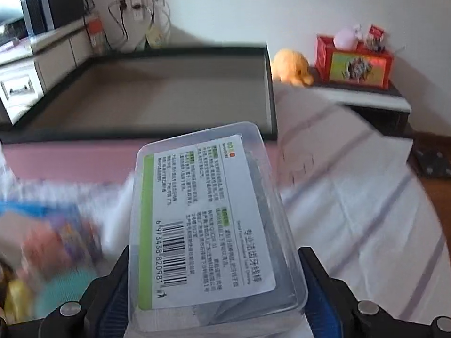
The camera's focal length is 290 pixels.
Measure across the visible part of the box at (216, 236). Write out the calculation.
True size ≈ 5.8 cm
Edges: (129, 255), (287, 221)
Size in pixels = √((287 - 129)² + (255 - 221)²) = 162 px
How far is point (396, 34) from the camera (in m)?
1.103
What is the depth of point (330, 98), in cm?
103.7
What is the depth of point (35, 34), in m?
1.004
